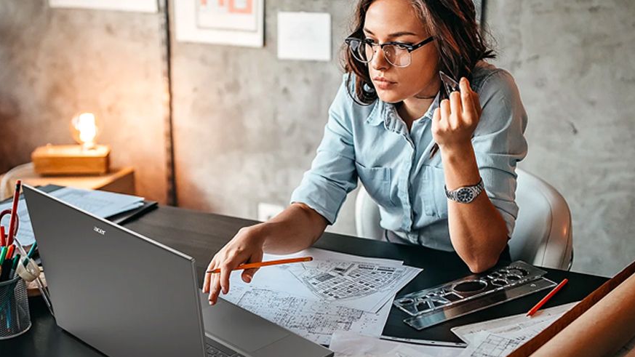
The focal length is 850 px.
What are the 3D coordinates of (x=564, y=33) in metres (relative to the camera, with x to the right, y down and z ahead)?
(0.77, -0.45, 2.71)

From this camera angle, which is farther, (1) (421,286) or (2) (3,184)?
(2) (3,184)

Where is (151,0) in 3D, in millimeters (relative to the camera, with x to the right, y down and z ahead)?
(-618, -663, 3181)

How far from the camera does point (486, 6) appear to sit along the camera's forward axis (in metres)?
2.77

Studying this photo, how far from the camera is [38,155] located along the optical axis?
10.4ft

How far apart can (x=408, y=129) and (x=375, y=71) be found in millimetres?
208

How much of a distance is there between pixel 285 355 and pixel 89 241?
34 cm

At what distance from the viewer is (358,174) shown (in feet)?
6.49

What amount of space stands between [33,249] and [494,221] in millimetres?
865

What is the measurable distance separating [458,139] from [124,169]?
202 cm

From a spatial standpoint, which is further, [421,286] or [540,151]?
[540,151]

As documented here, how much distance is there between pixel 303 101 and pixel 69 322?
5.99 feet

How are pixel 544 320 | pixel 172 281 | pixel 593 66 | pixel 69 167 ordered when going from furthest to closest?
pixel 69 167 > pixel 593 66 > pixel 544 320 > pixel 172 281

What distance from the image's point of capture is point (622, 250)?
110 inches

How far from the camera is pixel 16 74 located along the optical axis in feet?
11.5

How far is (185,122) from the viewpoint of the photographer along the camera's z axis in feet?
10.8

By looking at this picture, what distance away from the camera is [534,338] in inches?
49.5

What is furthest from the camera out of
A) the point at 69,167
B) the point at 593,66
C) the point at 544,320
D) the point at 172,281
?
the point at 69,167

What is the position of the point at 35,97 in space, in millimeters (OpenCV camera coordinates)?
(-1163, -336, 3501)

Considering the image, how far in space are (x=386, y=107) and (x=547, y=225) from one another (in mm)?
426

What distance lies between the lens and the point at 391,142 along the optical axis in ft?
6.20

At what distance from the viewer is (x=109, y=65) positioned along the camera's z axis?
334cm

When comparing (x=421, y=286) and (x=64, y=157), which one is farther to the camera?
(x=64, y=157)
